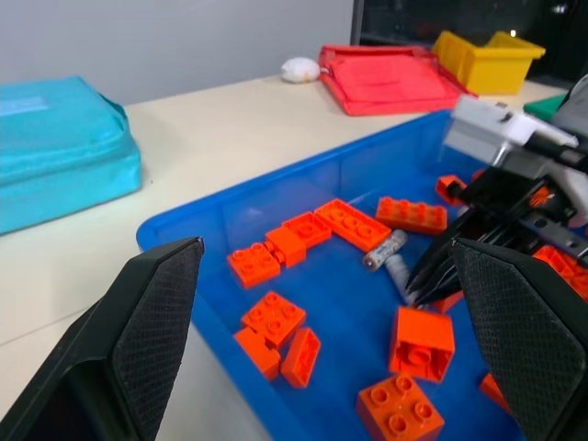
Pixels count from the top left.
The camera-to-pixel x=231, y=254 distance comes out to 26.7 centimetres.
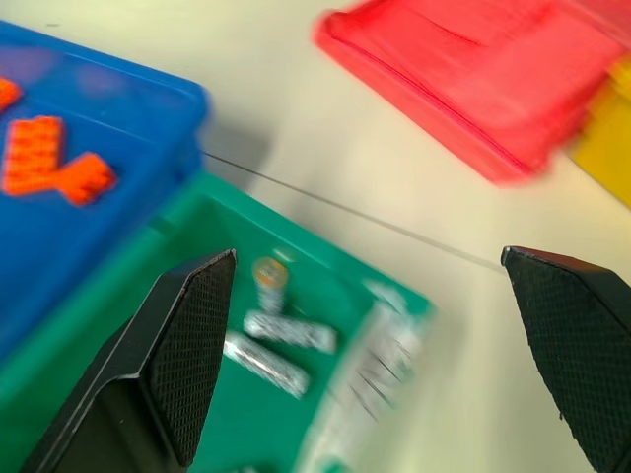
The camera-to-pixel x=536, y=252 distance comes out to 9.1 centimetres.
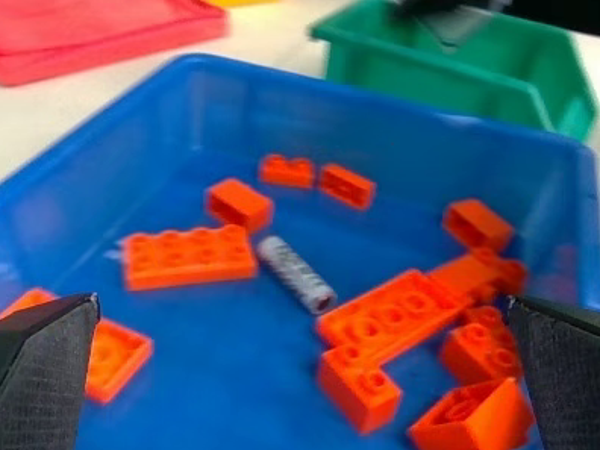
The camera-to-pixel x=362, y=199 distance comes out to 33.6 centimetres.
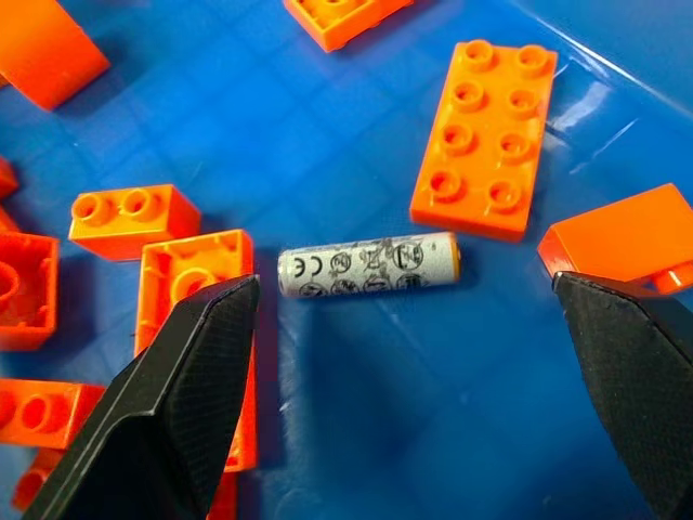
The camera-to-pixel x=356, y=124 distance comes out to 13.9 centimetres.
